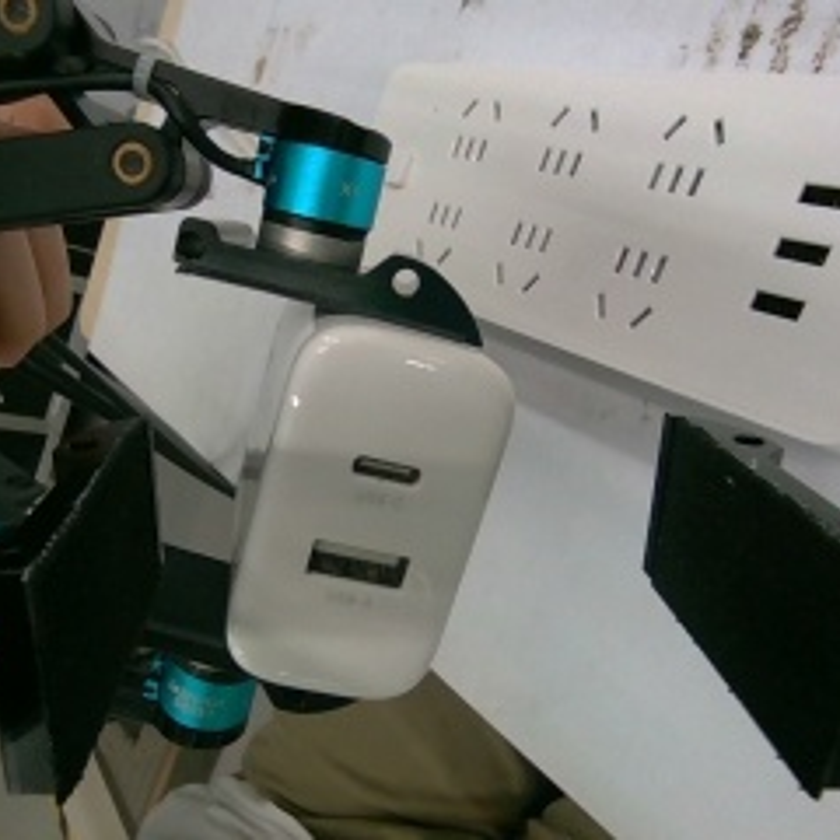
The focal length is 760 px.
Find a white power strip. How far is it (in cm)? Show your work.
Location: (729, 232)
Edge pixels: (695, 398), (713, 77)
Apparent size = sqrt((713 - 695)**2 + (398 - 77)**2) = 322 px
Actual size ~ 9.0 cm
Depth = focal length * actual size / apparent size = 760 * 9.0 / 322 = 21.2 cm
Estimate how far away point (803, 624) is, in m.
0.084
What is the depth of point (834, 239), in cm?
18.1
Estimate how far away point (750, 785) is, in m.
0.204
